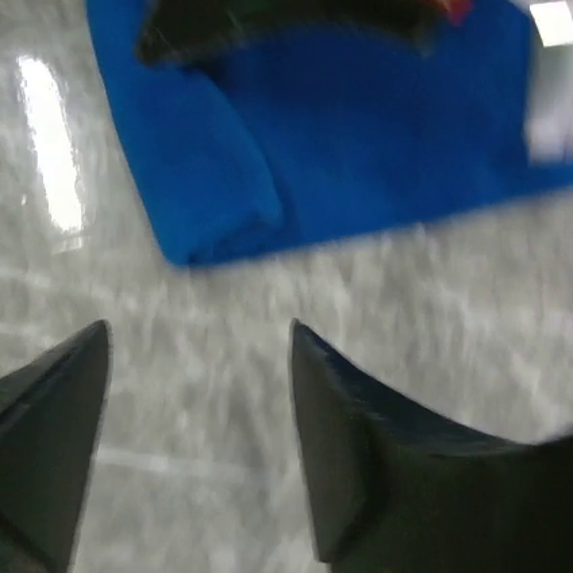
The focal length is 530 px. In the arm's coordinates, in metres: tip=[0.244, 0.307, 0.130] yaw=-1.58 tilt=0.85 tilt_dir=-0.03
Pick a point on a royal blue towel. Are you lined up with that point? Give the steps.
Royal blue towel: pixel (341, 153)
Where the gripper would land if lowered straight down: (203, 301)
Error right in the picture: about 0.067 m
Error up in the picture: about 0.073 m
Picture right, in the arm's axes = (cos(yaw), sin(yaw)) = (cos(-1.58), sin(-1.58)) = (-0.009, -1.000)
Picture up, in the arm's axes = (-sin(yaw), cos(yaw)) = (1.000, -0.009)
Move = error right * picture right + error up * picture up = 0.067 * (-0.009, -1.000) + 0.073 * (1.000, -0.009) = (0.072, -0.068) m
Target = tip + move = (0.244, 0.307) + (0.072, -0.068) = (0.316, 0.239) m
Length of the move = sqrt(0.072^2 + (-0.068)^2) = 0.099 m
Lined up (within 0.02 m)? 0.099 >= 0.02, so no
